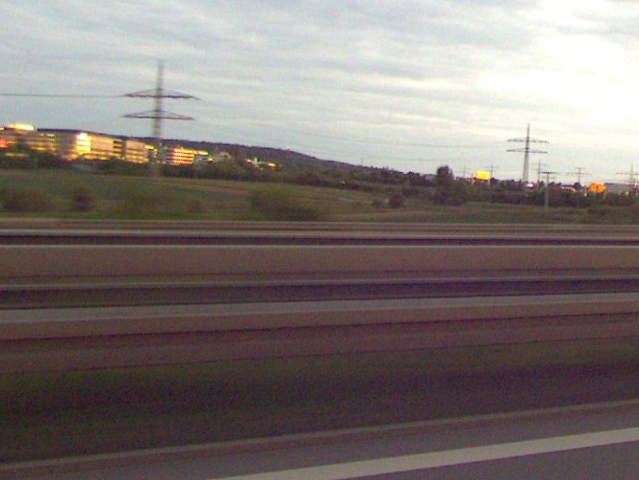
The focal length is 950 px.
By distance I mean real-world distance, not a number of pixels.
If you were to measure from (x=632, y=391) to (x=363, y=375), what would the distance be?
2.25 meters

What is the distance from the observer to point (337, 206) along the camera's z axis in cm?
5016

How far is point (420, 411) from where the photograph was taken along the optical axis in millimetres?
6807

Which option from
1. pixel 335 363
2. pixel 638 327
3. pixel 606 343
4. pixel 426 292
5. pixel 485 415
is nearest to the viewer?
pixel 485 415

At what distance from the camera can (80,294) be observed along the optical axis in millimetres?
9208

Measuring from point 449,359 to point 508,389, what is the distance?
42.8 inches

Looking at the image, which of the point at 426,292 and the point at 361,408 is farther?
the point at 426,292

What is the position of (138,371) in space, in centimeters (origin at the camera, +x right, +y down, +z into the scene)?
(-114, 81, 644)

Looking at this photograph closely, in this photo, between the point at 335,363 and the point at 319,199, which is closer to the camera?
the point at 335,363

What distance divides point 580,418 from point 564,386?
2.21 feet

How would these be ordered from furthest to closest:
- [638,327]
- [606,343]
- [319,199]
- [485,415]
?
[319,199] → [606,343] → [638,327] → [485,415]

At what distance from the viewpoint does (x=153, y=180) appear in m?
47.2

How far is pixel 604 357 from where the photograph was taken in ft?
27.0

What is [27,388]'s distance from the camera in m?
6.58

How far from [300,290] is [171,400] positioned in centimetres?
317

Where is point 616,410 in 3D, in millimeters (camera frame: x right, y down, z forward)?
(2305, 1281, 7157)

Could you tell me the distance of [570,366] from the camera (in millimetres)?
8346

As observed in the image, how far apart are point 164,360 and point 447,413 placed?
1975 mm

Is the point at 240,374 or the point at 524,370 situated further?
the point at 524,370

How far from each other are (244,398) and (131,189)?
40.9 meters

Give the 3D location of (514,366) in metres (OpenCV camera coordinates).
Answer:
(1.70, 1.05, 8.14)

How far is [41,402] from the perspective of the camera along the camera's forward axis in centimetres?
654

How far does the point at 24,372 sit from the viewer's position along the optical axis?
5.99m
